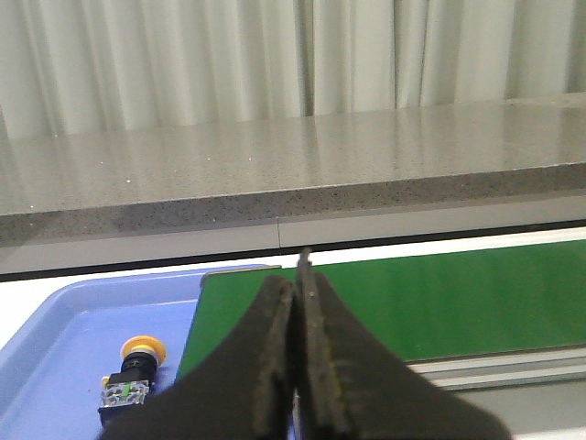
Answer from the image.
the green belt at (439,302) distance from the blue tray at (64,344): 0.373 m
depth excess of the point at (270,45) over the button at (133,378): 0.716 m
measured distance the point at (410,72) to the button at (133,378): 0.971 m
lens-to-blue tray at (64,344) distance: 0.465 m
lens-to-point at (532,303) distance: 0.352 m
